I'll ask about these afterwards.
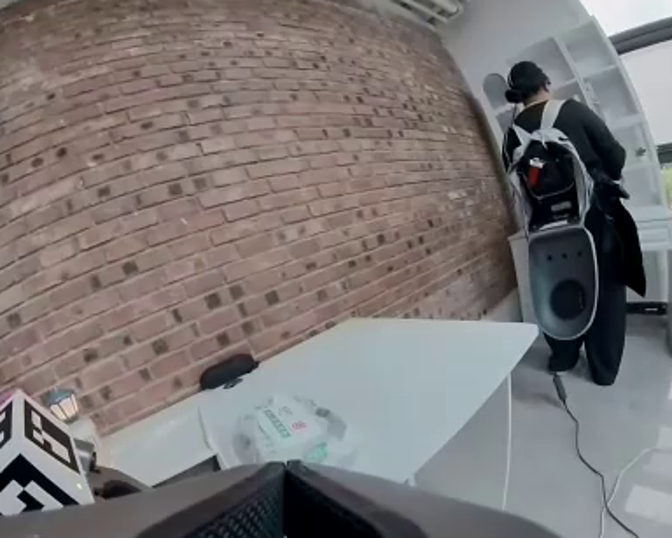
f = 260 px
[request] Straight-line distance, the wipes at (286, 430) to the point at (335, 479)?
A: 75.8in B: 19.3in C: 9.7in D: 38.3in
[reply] C
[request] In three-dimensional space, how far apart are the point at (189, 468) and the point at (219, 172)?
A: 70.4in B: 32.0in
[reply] B
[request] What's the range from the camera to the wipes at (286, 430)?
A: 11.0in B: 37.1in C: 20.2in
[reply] A
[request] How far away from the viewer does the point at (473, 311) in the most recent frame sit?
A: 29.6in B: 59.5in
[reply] B
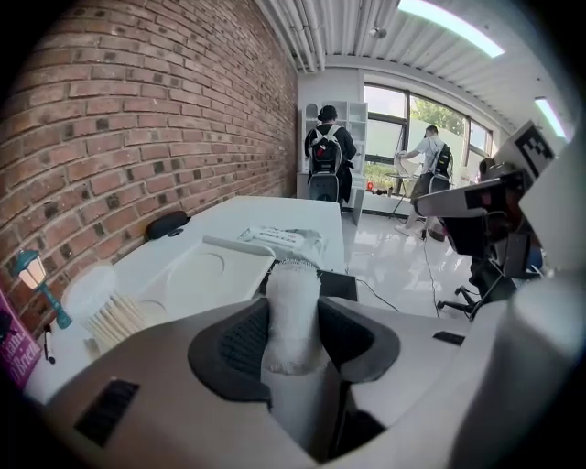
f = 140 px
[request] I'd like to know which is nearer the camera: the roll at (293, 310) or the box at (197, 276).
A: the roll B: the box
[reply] A
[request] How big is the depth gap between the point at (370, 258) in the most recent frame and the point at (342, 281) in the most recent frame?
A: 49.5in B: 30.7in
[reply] A
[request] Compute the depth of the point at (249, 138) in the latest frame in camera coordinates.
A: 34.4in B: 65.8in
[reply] A
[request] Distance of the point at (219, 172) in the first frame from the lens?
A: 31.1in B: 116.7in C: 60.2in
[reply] A
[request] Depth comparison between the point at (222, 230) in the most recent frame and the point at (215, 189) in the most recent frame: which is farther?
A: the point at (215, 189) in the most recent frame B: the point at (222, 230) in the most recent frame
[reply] A
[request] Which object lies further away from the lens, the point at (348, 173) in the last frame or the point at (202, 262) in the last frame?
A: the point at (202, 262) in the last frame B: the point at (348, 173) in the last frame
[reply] B
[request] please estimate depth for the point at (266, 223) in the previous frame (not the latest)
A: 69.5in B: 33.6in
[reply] B
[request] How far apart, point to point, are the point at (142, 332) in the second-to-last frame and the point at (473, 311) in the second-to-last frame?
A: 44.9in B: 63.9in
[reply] B
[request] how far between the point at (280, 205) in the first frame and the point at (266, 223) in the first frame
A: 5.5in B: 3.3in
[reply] B
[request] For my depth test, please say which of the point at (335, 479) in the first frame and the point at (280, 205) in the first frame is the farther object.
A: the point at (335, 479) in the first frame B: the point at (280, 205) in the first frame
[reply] B
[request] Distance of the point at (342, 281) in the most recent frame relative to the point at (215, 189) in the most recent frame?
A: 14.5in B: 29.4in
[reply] B
